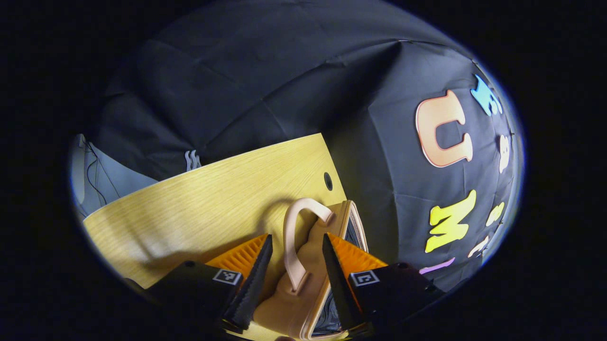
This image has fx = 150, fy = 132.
The range from the camera to the surface at (205, 84) is 26.8 cm.
From the lens, the surface at (292, 173) is about 22.0 cm away.
The distance of the surface at (338, 85) from the surface at (335, 125) is about 13.7 cm.
